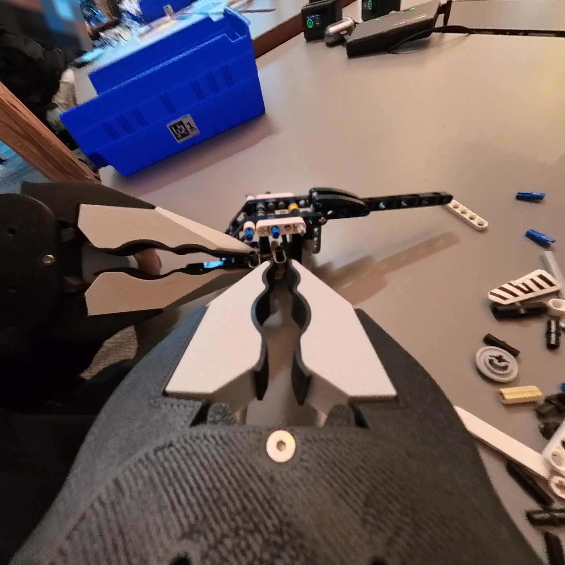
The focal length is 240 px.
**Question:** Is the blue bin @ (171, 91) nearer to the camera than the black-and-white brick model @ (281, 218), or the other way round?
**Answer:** black-and-white brick model

